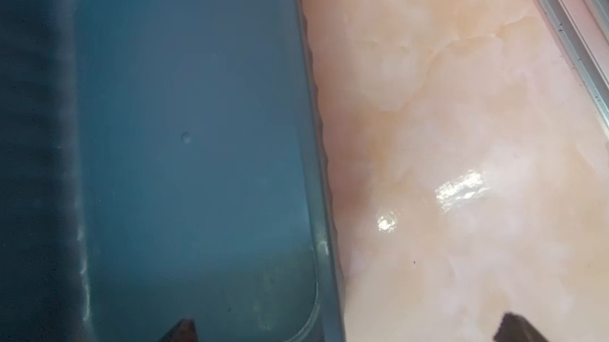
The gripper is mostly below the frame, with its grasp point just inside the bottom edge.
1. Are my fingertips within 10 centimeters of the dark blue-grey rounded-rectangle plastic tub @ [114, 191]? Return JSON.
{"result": false}
